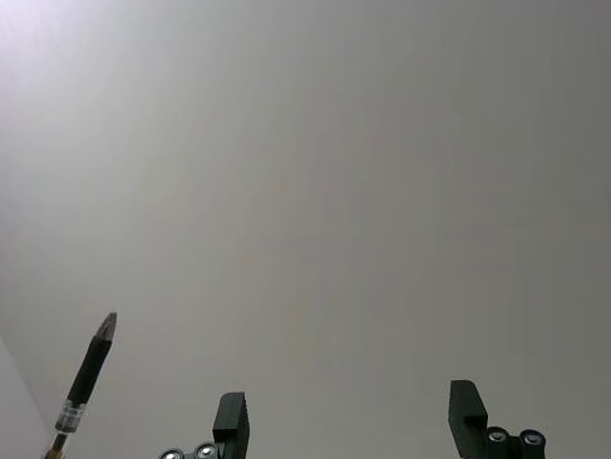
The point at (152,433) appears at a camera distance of 68.4 centimetres.
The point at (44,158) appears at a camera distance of 64.1 centimetres.
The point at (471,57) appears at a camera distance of 31.5 centimetres.
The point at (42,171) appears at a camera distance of 65.3 centimetres.
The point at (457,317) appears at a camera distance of 36.8 centimetres.
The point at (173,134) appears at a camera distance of 49.3 centimetres.
